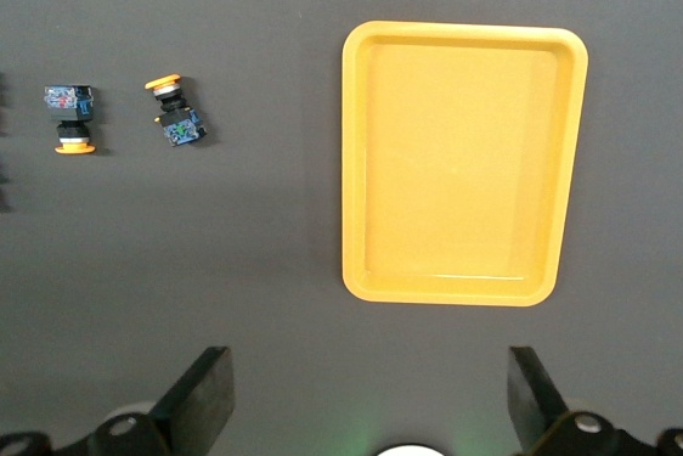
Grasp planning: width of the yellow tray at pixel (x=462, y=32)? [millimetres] 266 mm
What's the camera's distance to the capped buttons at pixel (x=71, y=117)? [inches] 21.1 in
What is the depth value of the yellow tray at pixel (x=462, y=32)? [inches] 19.8 in
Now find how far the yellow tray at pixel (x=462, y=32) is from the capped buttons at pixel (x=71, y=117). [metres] 0.454 m
